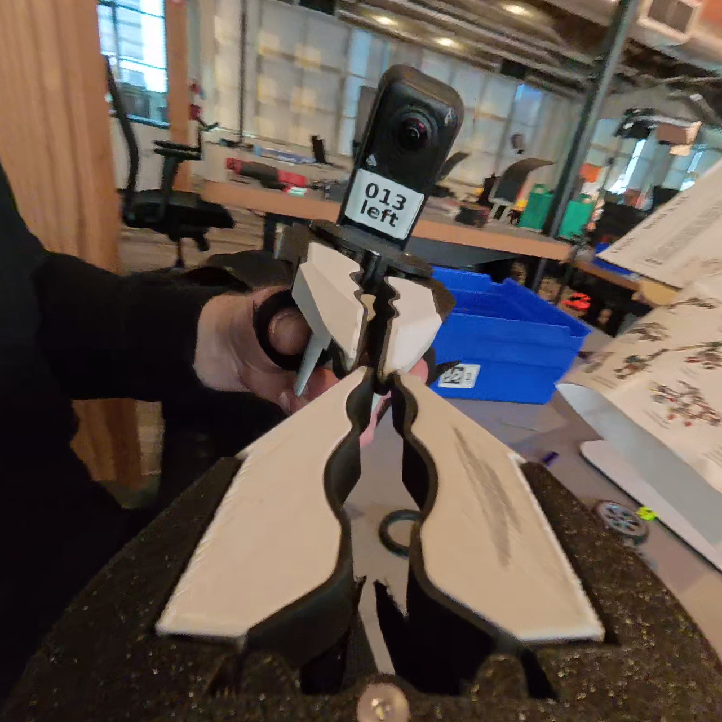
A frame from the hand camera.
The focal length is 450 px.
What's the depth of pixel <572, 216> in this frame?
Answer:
266 cm
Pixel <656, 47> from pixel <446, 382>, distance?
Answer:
656 cm
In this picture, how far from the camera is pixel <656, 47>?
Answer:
523 cm
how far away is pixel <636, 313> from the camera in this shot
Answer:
228 cm
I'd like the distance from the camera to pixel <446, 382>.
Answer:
50 cm
